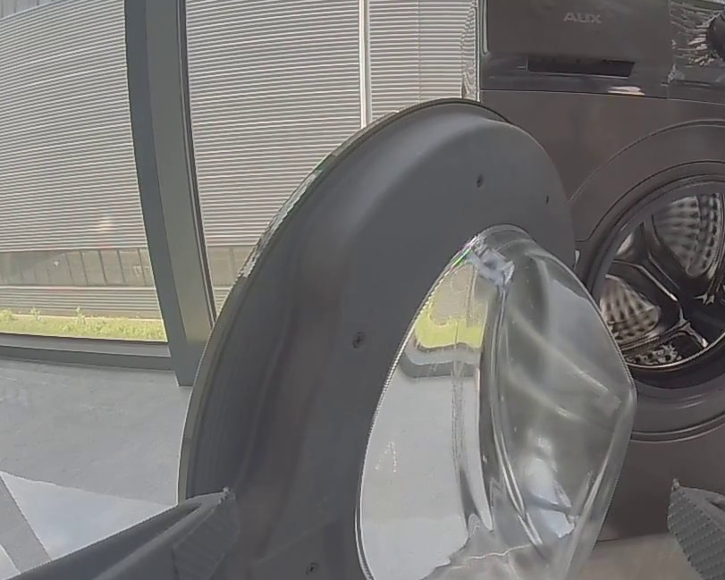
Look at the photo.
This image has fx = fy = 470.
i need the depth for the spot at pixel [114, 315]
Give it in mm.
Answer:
The spot at pixel [114, 315] sits about 1453 millimetres away.
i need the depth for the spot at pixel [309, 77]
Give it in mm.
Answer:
The spot at pixel [309, 77] sits about 1104 millimetres away.
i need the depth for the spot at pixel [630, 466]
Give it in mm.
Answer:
The spot at pixel [630, 466] sits about 602 millimetres away.
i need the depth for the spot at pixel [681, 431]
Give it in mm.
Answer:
The spot at pixel [681, 431] sits about 574 millimetres away.
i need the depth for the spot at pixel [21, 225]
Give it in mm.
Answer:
The spot at pixel [21, 225] sits about 1395 millimetres away.
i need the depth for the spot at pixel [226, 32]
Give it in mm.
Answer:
The spot at pixel [226, 32] sits about 1094 millimetres away.
